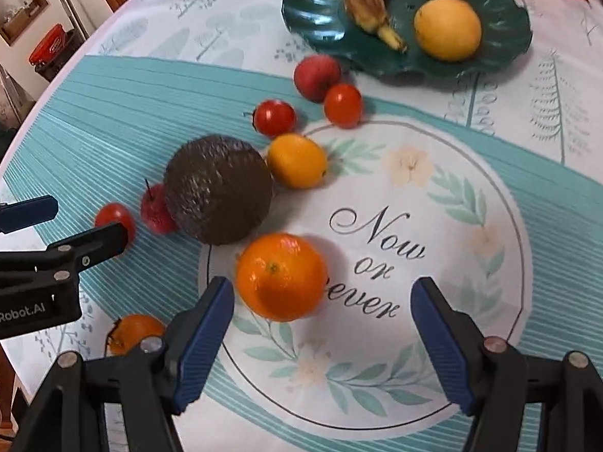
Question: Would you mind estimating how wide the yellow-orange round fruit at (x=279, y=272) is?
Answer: Something like 4.4cm.

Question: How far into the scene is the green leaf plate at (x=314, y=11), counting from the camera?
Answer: Estimated at 26.2cm.

